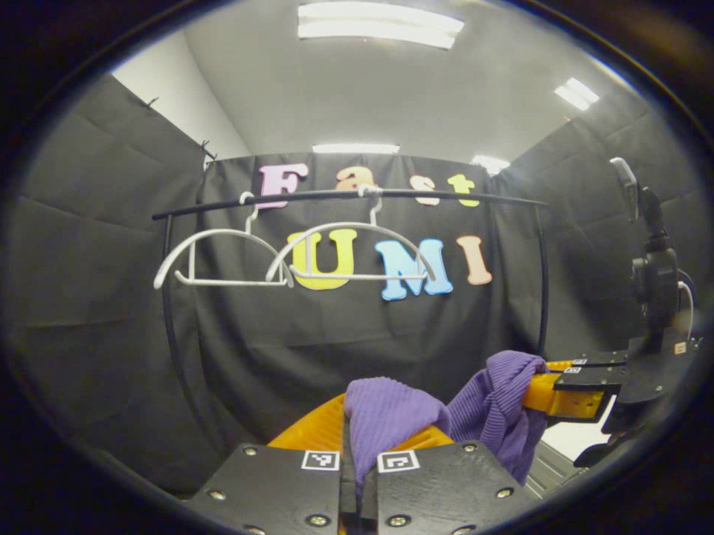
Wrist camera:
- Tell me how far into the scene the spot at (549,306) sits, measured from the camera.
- ~88.9 centimetres
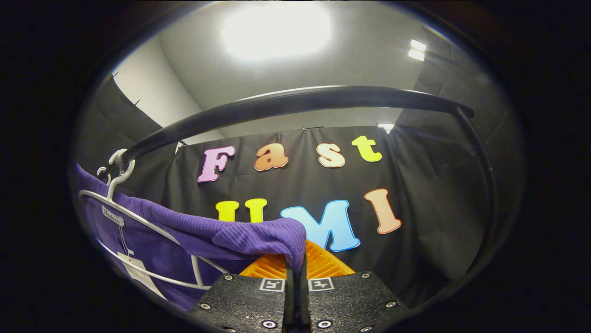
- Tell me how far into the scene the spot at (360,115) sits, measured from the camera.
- ~257.9 centimetres
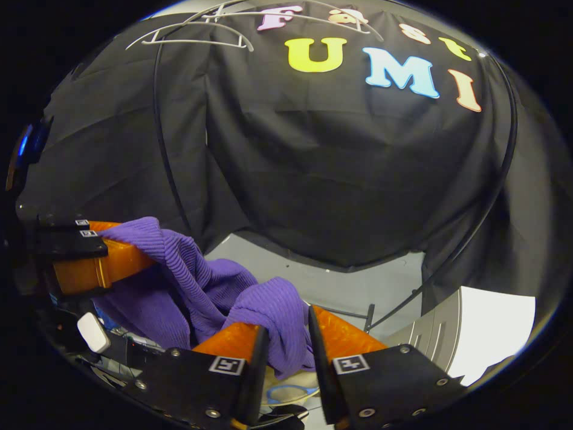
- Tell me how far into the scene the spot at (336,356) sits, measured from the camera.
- ~6.3 centimetres
